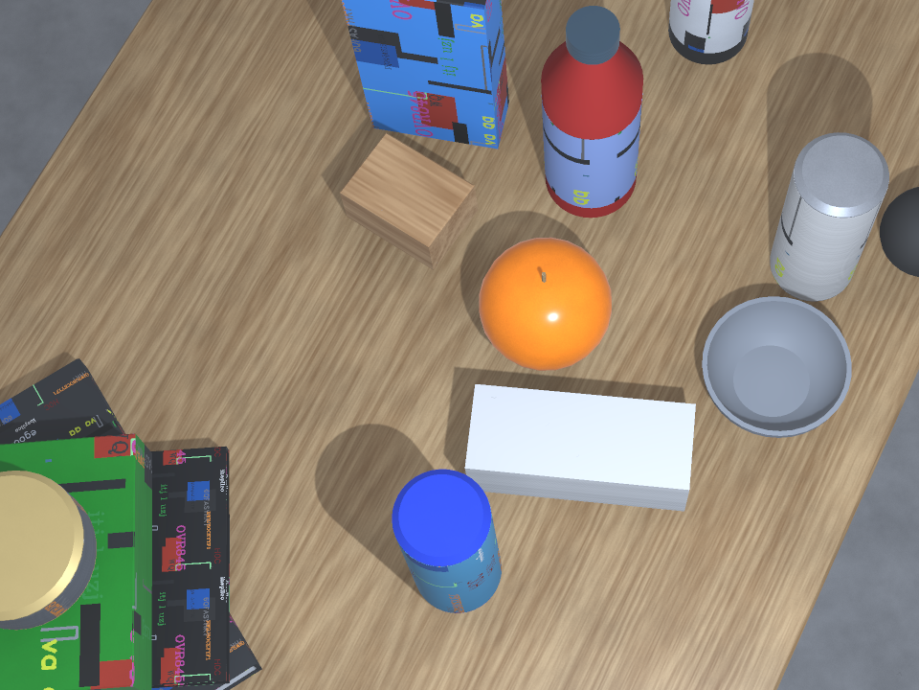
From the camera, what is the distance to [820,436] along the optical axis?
101.5 centimetres

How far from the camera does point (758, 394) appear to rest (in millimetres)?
1023

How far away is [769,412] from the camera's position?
40.09 inches

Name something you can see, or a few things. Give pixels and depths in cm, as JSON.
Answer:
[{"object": "can", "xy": [448, 540], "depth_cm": 87.1}]

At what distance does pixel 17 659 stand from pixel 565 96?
17.47 inches

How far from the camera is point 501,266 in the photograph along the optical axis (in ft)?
3.274

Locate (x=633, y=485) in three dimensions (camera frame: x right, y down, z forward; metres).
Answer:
(0.101, 0.082, 0.964)

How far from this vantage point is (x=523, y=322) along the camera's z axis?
38.65 inches

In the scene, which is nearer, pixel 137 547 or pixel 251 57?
pixel 137 547

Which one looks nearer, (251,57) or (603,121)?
(603,121)

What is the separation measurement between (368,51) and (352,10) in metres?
0.046

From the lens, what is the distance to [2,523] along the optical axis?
36.14 inches

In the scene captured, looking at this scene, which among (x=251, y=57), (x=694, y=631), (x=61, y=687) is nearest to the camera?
(x=61, y=687)

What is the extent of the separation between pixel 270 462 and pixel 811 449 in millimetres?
334

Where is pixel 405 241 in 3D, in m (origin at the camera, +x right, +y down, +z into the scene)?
(-0.035, -0.066, 1.056)

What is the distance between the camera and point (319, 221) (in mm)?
1089

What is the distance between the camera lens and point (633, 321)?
1.049m

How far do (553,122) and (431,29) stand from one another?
3.55 inches
